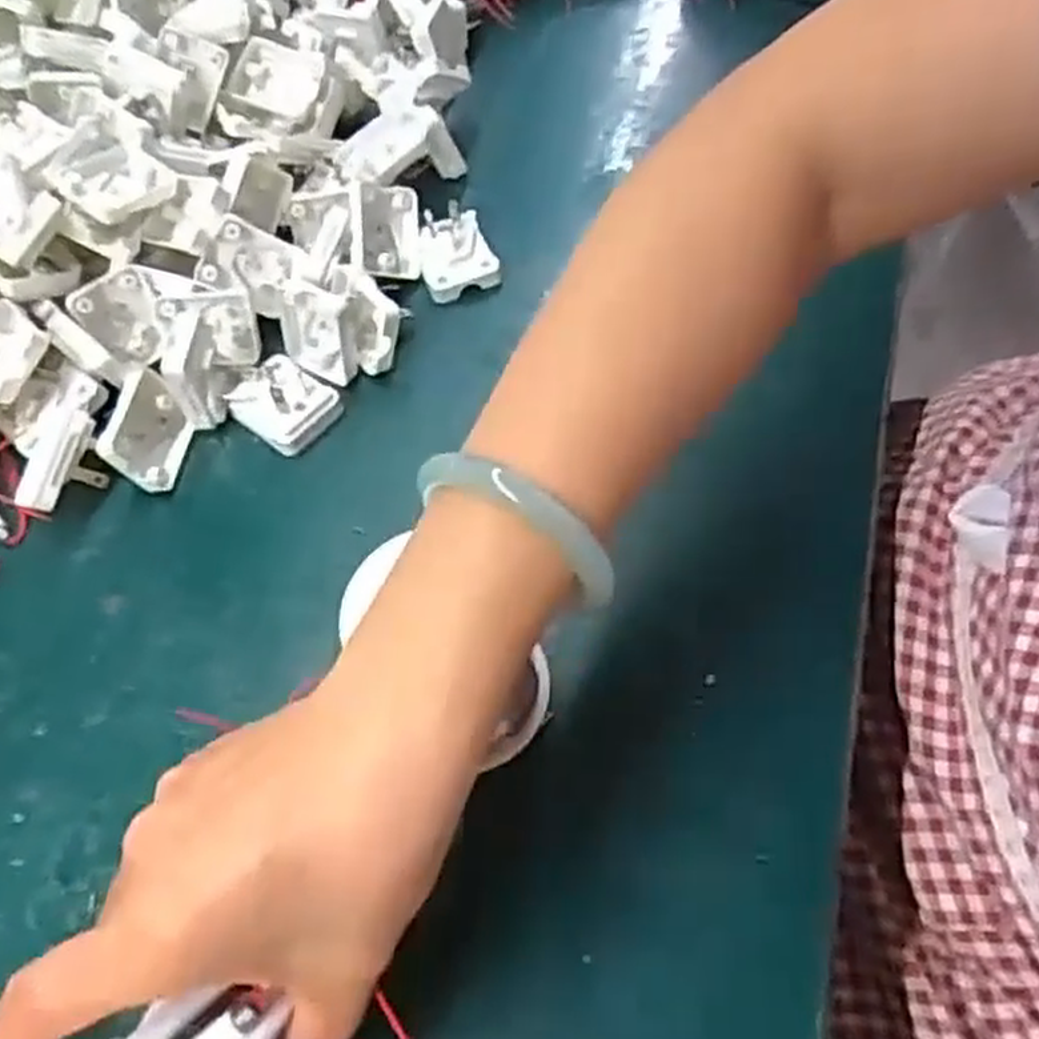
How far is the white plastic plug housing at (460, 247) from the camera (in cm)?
53.6
